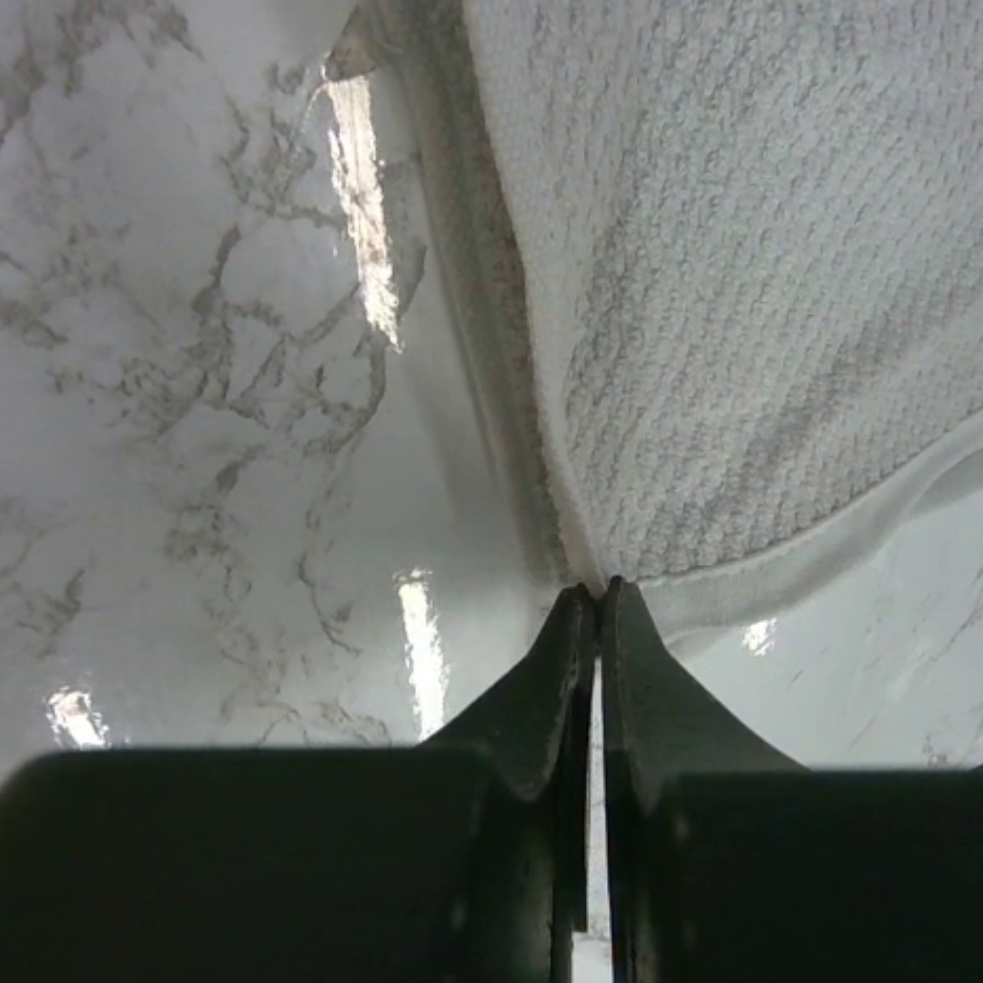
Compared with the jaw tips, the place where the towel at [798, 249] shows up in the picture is higher.
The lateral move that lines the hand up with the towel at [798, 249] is 4 cm right.
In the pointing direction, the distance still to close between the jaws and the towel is 5 cm.
